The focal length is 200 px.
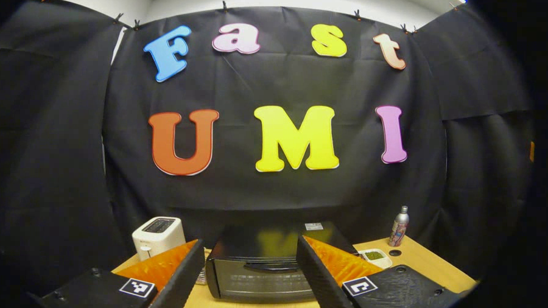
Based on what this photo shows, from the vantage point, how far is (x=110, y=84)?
2.227 ft

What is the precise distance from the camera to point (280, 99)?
2.722 ft

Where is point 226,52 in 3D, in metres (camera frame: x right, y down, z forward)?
(-0.214, -0.554, 0.795)

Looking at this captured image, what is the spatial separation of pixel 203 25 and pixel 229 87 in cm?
48.2

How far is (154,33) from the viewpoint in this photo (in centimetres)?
73.0

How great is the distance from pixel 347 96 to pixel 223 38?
691 mm

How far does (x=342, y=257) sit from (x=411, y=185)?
3.370ft

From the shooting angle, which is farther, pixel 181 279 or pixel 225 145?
pixel 225 145

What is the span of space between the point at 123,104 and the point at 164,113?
0.839 feet

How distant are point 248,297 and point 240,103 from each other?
0.796 m

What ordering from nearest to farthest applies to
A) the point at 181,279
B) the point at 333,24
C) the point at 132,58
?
the point at 181,279
the point at 132,58
the point at 333,24

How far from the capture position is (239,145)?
79.9cm

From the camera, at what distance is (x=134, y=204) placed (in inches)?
28.57

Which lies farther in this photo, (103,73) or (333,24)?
(333,24)

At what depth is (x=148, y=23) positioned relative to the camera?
71.7 cm

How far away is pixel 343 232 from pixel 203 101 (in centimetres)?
93.3

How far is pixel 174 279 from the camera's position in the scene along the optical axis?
0.240 feet

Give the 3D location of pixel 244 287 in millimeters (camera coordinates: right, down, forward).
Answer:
(-57, 354, 349)

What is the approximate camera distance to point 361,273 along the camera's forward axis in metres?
0.081

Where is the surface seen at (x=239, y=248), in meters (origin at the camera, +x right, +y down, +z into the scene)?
(-0.072, 0.244, 0.388)

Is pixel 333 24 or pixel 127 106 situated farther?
pixel 333 24

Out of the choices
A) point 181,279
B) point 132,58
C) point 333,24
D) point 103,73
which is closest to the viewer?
point 181,279

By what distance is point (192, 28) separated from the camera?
0.768m
